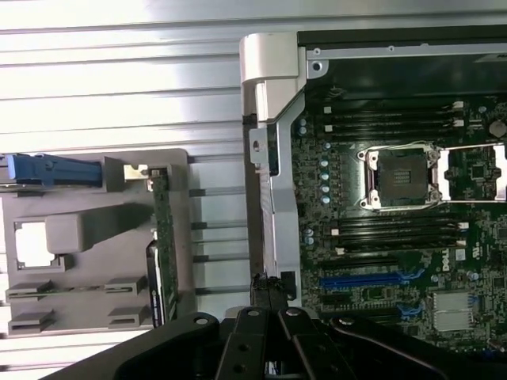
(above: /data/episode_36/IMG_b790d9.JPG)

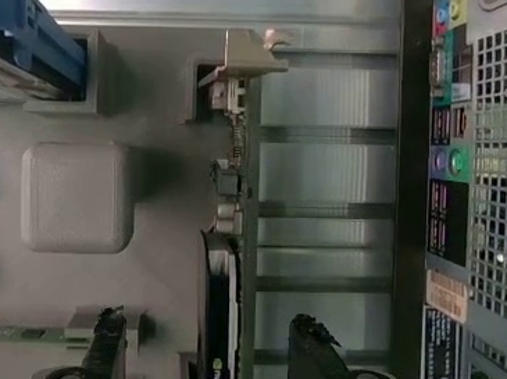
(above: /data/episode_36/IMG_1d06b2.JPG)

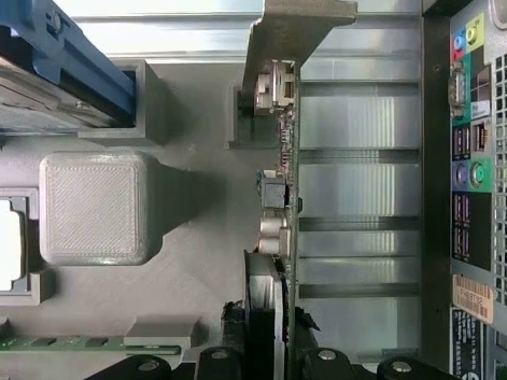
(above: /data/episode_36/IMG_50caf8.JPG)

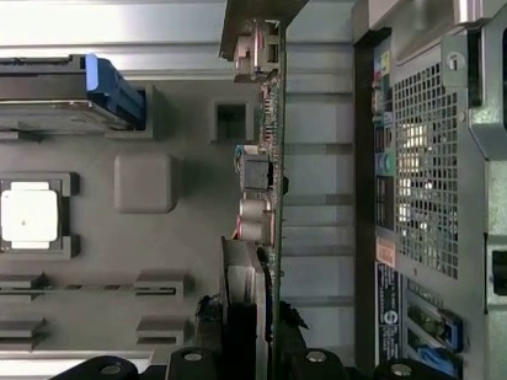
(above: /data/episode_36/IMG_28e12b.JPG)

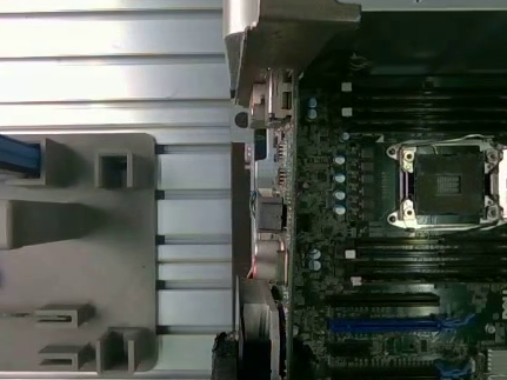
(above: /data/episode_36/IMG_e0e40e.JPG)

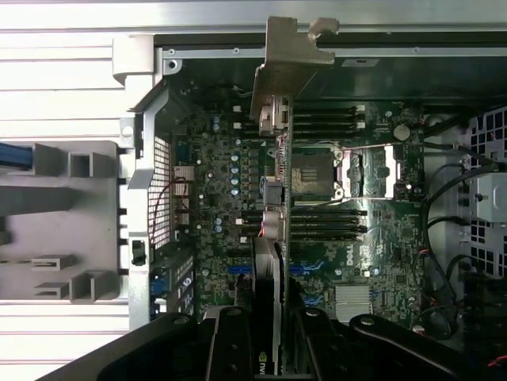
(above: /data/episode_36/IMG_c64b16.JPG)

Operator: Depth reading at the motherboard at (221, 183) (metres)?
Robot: 0.388
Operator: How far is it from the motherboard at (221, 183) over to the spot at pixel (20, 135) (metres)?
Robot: 0.281
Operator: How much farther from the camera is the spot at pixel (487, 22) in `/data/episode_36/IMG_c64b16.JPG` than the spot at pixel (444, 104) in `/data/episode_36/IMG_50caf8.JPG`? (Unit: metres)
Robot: 0.163
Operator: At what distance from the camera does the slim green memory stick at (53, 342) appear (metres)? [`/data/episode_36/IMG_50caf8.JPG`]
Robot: 0.232
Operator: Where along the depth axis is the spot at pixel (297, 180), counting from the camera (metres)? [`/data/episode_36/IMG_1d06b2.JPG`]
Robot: 0.296
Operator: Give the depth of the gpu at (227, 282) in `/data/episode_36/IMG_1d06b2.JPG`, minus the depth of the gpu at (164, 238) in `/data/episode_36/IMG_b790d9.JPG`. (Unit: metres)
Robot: -0.097
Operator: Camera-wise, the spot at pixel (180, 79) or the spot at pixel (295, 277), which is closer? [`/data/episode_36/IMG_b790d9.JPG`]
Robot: spot at pixel (295, 277)
